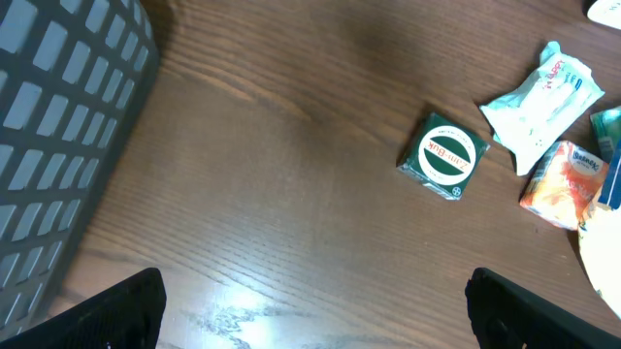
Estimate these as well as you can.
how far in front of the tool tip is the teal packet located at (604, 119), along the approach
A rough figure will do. 0.24 m
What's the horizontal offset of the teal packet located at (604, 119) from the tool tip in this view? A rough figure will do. Right by 0.30 m
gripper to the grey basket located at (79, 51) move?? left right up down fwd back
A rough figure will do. Left by 0.14 m, up by 0.06 m, forward by 0.13 m
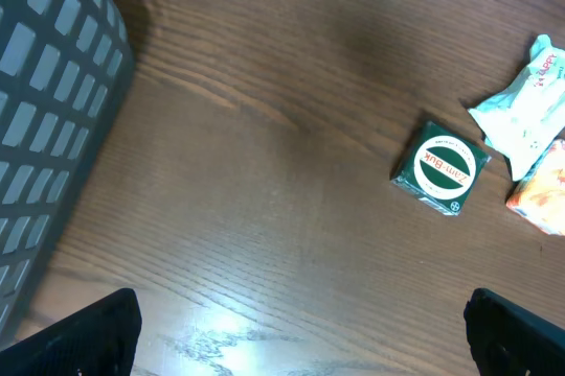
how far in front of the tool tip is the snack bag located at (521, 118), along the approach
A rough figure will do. 0.23 m
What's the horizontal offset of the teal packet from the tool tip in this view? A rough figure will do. Right by 0.12 m
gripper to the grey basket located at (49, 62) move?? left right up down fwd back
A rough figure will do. Left by 0.14 m, up by 0.05 m, forward by 0.14 m
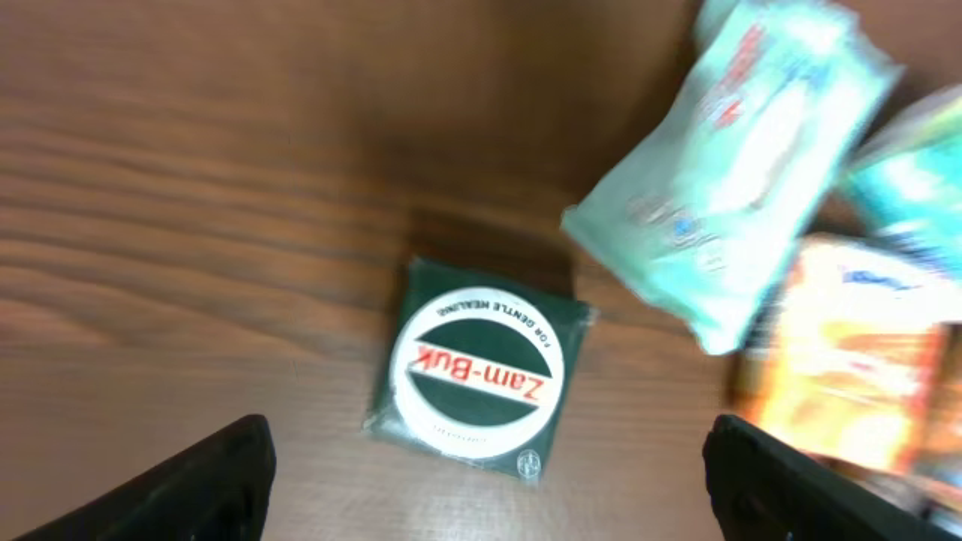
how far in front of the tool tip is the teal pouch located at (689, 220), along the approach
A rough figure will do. 0.08 m
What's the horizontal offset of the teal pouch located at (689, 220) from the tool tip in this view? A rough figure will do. Right by 0.07 m
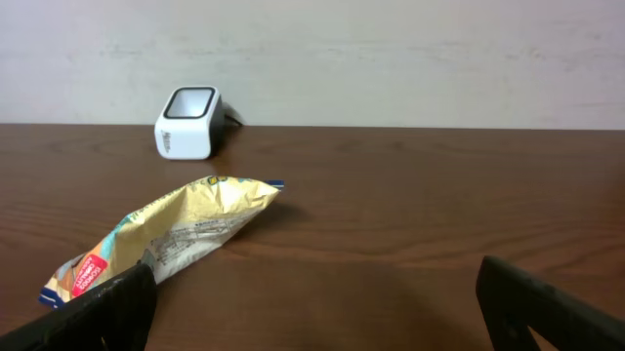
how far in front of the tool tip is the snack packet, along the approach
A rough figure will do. 0.16 m
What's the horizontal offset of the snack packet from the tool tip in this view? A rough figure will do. Left by 0.13 m
